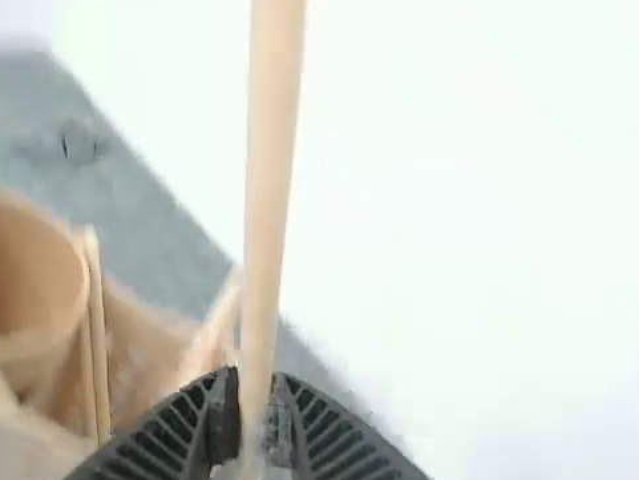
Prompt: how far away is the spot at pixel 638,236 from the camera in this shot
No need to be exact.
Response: 35 cm.

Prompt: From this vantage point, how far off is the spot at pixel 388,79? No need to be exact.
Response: 40 cm.

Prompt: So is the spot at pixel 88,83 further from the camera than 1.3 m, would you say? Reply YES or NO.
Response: NO.

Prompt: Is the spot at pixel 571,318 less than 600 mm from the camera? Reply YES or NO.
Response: YES.

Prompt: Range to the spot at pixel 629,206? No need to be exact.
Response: 35 cm.

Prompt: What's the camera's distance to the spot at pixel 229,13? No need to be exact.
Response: 45 cm.

